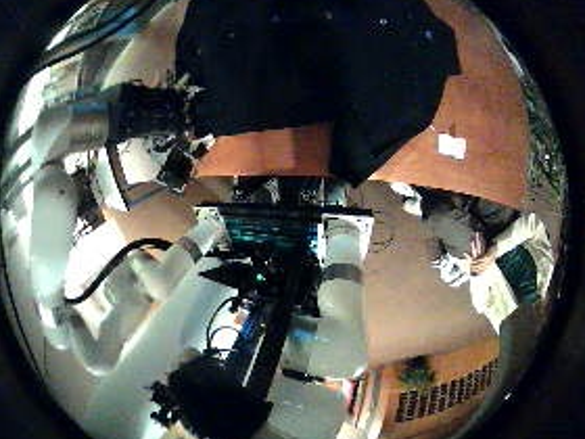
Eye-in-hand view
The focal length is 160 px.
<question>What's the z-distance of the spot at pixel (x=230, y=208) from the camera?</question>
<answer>48.4 centimeters.</answer>
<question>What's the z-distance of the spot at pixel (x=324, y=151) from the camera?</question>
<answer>27.8 centimeters.</answer>
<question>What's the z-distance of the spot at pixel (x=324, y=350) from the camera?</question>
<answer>17.1 centimeters.</answer>
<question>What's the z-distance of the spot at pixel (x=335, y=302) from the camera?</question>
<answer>24.7 centimeters.</answer>
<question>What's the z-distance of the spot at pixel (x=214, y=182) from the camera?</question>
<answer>132.0 centimeters.</answer>
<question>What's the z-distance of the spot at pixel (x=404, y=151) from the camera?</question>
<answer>23.4 centimeters.</answer>
